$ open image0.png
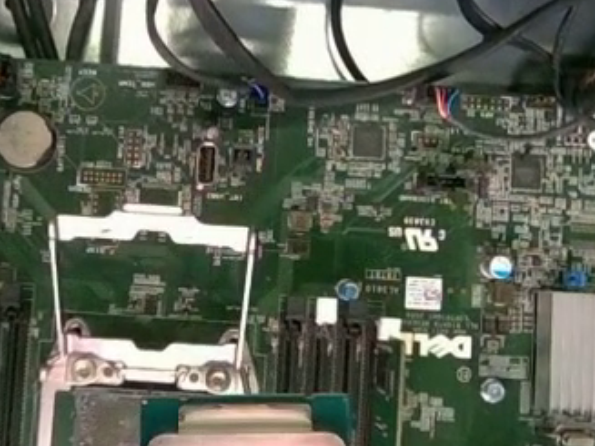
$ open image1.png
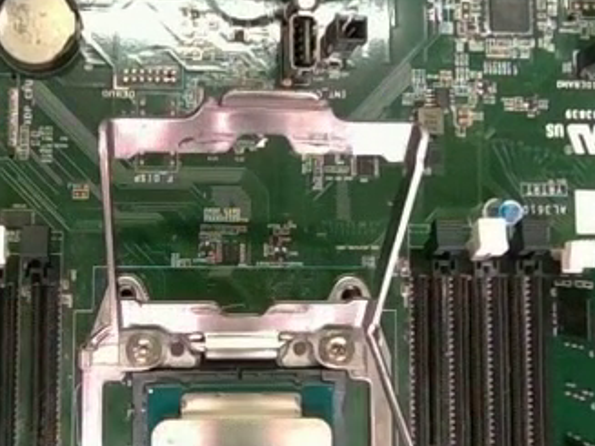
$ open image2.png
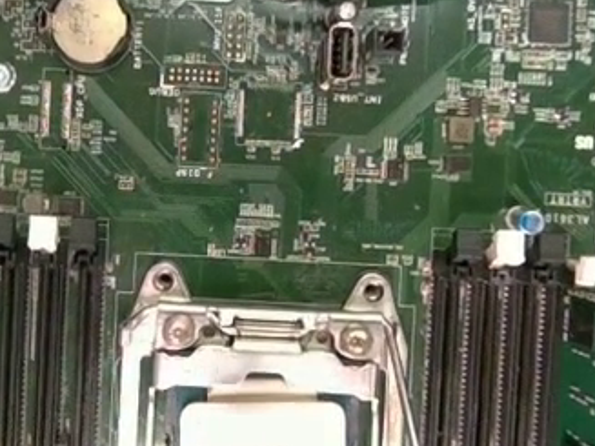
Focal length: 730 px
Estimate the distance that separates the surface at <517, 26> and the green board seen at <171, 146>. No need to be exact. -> 4 in
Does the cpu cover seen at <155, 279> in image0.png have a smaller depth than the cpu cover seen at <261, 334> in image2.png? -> no
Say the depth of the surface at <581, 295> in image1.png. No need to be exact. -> 7 in
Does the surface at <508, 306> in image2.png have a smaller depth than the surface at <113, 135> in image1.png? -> no
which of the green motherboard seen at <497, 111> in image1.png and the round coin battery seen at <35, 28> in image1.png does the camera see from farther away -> the green motherboard
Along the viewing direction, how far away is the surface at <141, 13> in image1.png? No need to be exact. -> 7 in
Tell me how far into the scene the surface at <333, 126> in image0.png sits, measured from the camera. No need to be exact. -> 10 in
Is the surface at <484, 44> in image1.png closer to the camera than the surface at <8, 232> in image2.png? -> no
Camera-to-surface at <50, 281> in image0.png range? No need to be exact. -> 10 in
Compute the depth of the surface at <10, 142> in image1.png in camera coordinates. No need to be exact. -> 7 in
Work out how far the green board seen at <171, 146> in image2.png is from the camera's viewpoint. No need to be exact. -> 7 in
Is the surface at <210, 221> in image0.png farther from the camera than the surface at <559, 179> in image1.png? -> yes
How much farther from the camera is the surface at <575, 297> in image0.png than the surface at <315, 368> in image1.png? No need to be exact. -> 3 in
